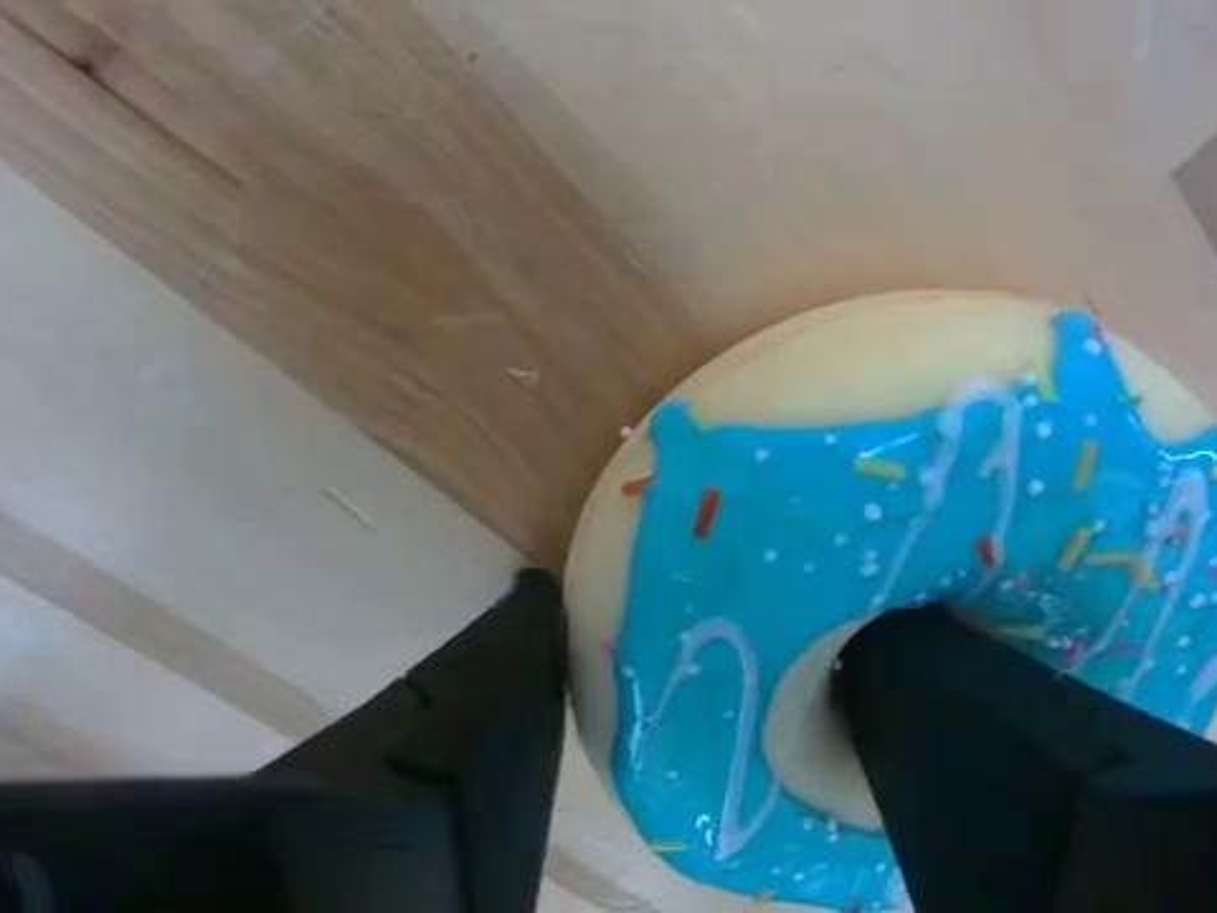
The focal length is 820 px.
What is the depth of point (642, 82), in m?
0.086
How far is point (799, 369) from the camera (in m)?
0.086
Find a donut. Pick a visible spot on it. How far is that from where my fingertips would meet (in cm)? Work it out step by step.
Where the fingertips would meet: pixel (702, 602), depth ≈ 10.9 cm
Donut: pixel (934, 447), depth ≈ 8.1 cm
Ahead = object depth − fingertip depth = 8.1 − 10.9 = -2.8 cm
Right of the fingertips ≈ 2.0 cm
Down from the fingertips ≈ -2.0 cm
Distance = √(ahead² + right² + down²) = √((-2.8)² + 2.0² + (-2.0)²) = 4.0 cm
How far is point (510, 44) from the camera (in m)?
0.083
